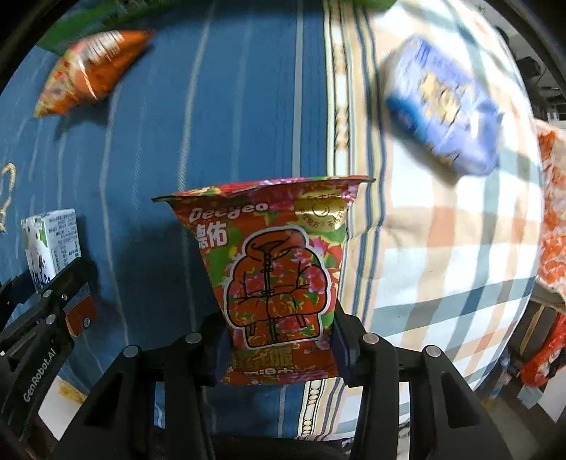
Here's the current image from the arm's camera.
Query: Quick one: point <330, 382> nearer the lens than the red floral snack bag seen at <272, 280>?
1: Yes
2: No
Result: 2
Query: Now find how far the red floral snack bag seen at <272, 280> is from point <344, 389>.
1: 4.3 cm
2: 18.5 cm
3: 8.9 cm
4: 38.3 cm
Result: 2
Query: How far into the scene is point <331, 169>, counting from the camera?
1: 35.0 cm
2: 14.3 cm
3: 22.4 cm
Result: 2
